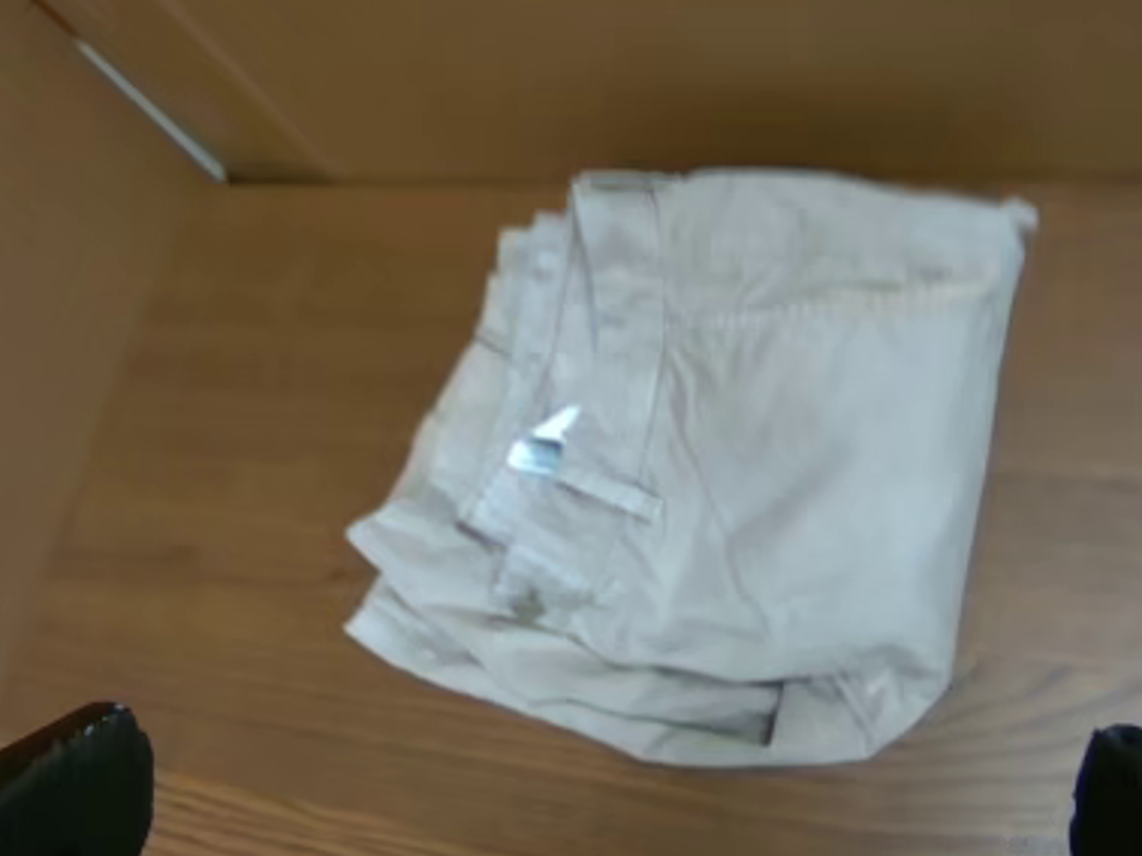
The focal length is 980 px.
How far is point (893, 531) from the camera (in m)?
0.409
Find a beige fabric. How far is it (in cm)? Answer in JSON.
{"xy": [664, 544], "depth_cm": 45.0}
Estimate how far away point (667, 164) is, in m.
0.572
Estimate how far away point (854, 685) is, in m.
0.423
